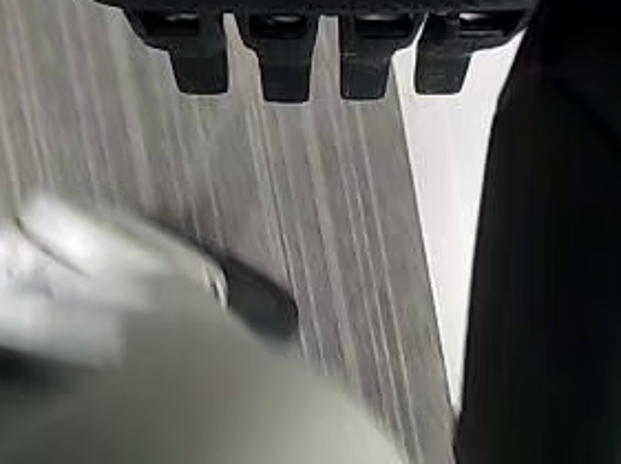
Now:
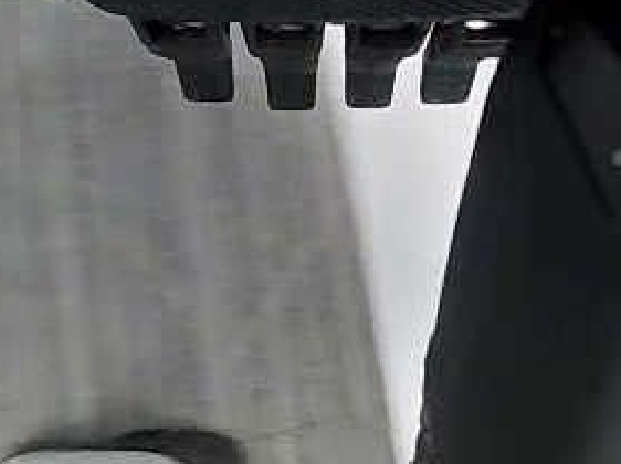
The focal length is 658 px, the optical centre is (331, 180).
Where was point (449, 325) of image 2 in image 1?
on the gripper
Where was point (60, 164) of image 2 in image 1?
out of view
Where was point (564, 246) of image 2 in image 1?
on the gripper
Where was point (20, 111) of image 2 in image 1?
out of view
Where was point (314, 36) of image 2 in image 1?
on the gripper
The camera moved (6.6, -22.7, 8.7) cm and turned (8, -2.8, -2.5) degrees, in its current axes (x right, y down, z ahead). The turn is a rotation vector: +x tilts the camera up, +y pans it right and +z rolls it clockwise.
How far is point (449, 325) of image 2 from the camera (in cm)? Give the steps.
Match in image 1: it moves with the camera, so can't triangulate
Depth ≈ 7.7 cm
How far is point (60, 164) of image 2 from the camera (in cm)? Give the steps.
Match in image 1: out of view, so can't triangulate
Depth ≈ 56.8 cm
